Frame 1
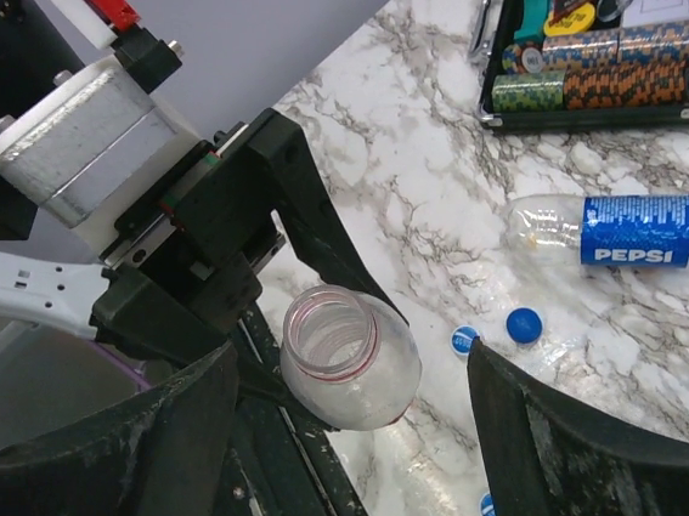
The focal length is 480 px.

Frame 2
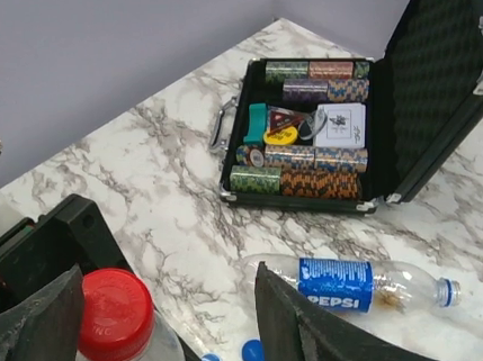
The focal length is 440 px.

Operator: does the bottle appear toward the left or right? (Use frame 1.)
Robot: Right.
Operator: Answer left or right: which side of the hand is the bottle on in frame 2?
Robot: Right.
